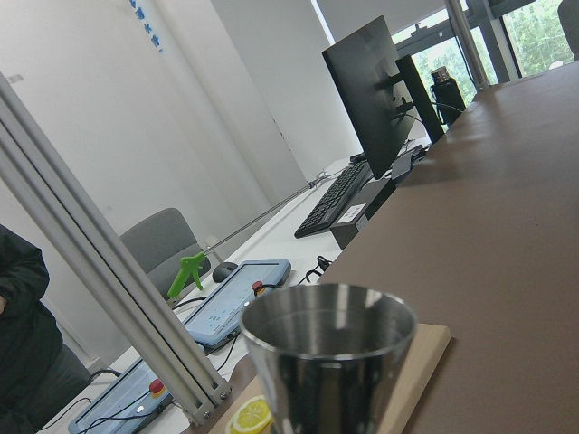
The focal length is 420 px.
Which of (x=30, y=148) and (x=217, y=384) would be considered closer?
(x=30, y=148)

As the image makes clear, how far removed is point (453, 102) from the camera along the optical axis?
1.284 m

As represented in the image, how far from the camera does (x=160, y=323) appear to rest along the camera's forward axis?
0.555 meters

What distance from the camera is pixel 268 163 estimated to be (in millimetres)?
2604

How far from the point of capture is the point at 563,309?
450 mm

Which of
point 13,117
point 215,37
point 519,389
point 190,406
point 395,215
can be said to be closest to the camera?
point 519,389

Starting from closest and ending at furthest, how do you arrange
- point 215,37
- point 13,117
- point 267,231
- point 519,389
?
1. point 519,389
2. point 13,117
3. point 267,231
4. point 215,37

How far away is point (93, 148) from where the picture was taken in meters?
2.399

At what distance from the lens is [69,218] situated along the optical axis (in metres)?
0.494

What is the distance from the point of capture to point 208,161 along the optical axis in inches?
111.33

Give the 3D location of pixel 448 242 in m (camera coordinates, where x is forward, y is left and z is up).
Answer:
(0.671, -0.252, -0.037)

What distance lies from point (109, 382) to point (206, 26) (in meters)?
1.919

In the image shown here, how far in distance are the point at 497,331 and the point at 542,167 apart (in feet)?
1.281

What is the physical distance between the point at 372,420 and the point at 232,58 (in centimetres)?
233.3

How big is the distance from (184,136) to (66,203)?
2.382 metres

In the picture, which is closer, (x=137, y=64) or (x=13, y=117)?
(x=13, y=117)

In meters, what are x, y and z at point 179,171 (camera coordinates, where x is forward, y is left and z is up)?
(2.741, 0.719, 0.314)

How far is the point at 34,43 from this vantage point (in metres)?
2.236

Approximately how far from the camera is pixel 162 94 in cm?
269.8

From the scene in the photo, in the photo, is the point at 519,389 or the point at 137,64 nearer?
the point at 519,389

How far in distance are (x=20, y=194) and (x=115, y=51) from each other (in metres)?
2.385

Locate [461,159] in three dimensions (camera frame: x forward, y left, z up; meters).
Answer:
(0.925, -0.377, 0.132)

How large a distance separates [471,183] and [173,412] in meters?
0.738
